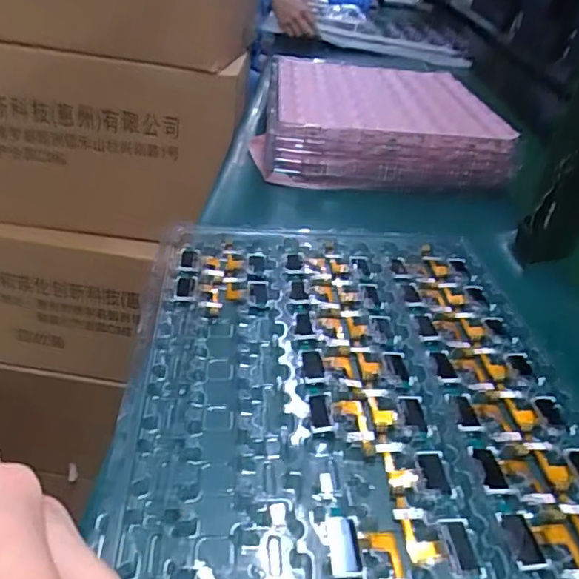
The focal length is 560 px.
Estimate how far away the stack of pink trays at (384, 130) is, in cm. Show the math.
Edge pixels: (252, 138), (518, 163)
Physical size ≈ 38.8 cm
Size in pixels = √((518 - 252)² + (163 - 138)²) = 267 px
Depth = focal length · physical size / size in pixels = 560 · 38.8 / 267 = 81.4 cm
